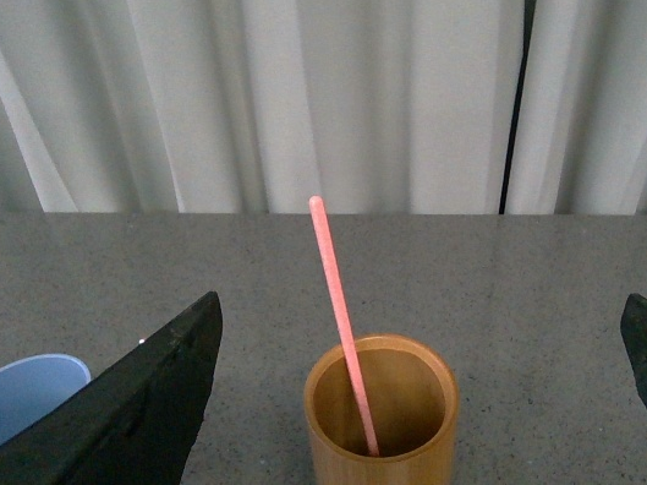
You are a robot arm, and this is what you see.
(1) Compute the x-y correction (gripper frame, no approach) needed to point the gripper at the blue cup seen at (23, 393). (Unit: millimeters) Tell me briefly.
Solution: Move 227 mm left and 188 mm down.
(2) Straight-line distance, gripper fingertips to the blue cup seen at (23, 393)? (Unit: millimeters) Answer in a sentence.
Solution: The distance from the fingertips to the blue cup seen at (23, 393) is 319 mm.
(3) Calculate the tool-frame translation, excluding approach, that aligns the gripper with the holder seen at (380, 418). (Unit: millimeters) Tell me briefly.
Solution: You'd move 3 mm left and 208 mm down.
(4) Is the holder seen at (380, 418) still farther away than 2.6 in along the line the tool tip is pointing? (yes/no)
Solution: Yes
